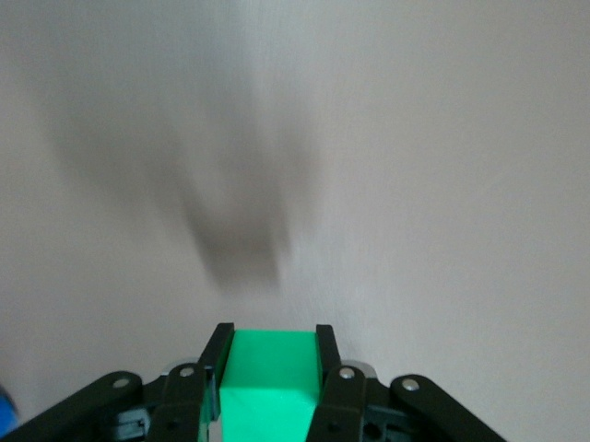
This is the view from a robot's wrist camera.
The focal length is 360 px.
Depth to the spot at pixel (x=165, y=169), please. 18.1 cm
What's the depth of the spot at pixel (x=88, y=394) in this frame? 10.3 cm
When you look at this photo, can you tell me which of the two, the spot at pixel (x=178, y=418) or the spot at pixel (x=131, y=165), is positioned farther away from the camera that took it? The spot at pixel (x=131, y=165)
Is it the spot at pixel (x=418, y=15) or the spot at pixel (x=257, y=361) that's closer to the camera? The spot at pixel (x=257, y=361)
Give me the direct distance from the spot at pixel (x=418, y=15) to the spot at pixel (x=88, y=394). 20.3 cm
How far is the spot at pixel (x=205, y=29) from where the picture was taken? 16.6 cm
